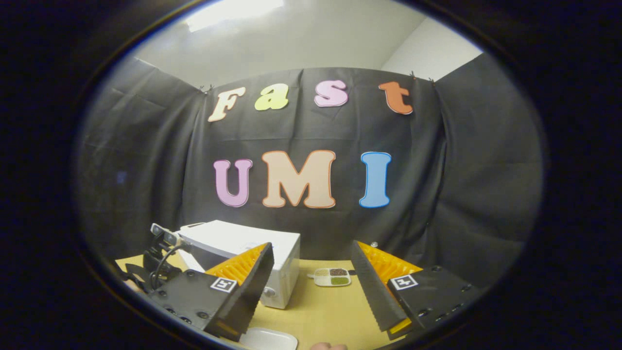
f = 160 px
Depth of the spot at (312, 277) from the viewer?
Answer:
56.1 cm.
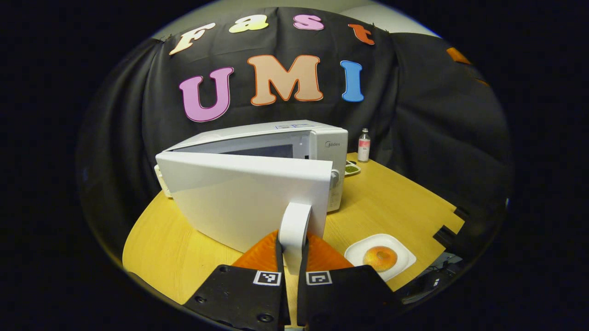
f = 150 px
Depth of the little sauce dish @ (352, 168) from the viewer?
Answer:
59.2 cm.
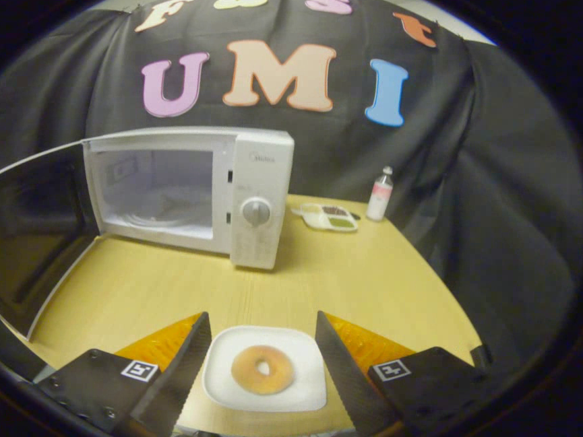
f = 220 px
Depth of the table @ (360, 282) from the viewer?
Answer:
40.1 cm.
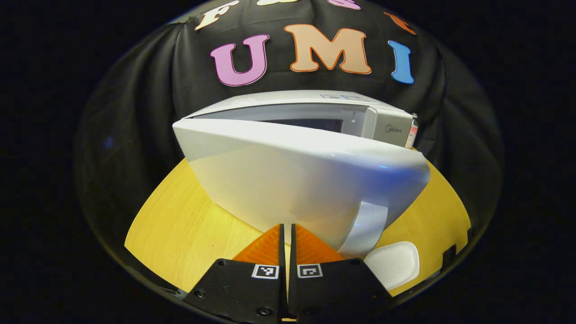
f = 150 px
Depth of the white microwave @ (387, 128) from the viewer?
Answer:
17.0 cm.
